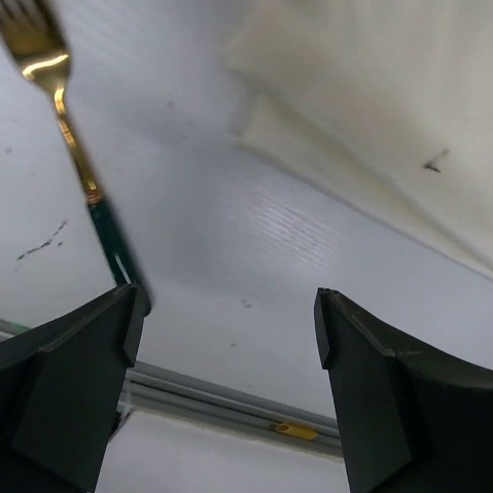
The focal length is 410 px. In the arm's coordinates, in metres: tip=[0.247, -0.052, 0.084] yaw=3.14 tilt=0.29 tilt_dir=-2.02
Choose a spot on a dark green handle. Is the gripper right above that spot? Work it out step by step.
Dark green handle: at (120, 257)
Where the gripper would land: (213, 198)
Error right in the image ≈ -0.053 m
Error up in the image ≈ -0.032 m
Image right, in the arm's axes = (cos(yaw), sin(yaw)) = (cos(3.14), sin(3.14)) = (-1.000, 0.002)
Image up, in the arm's axes = (-sin(yaw), cos(yaw)) = (-0.002, -1.000)
Move = error right · image right + error up · image up = -0.053 · (-1.000, 0.002) + (-0.032) · (-0.002, -1.000) = (0.053, 0.032) m
Target = tip + move = (0.247, -0.052) + (0.053, 0.032) = (0.300, -0.020) m
Length of the move = √(0.053² + 0.032²) = 0.062 m
Lined up (within 0.02 m)? 0.062 ≥ 0.02, so no
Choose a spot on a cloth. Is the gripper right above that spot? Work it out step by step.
Cloth: at (424, 110)
Where the gripper would land: (213, 198)
Error right in the image ≈ 0.099 m
Error up in the image ≈ 0.046 m
Image right, in the arm's axes = (cos(yaw), sin(yaw)) = (cos(3.14), sin(3.14)) = (-1.000, 0.002)
Image up, in the arm's axes = (-sin(yaw), cos(yaw)) = (-0.002, -1.000)
Move = error right · image right + error up · image up = 0.099 · (-1.000, 0.002) + 0.046 · (-0.002, -1.000) = (-0.099, -0.046) m
Target = tip + move = (0.247, -0.052) + (-0.099, -0.046) = (0.148, -0.098) m
Length of the move = √((-0.099)² + (-0.046)²) = 0.109 m
Lined up (within 0.02 m)? 0.109 ≥ 0.02, so no
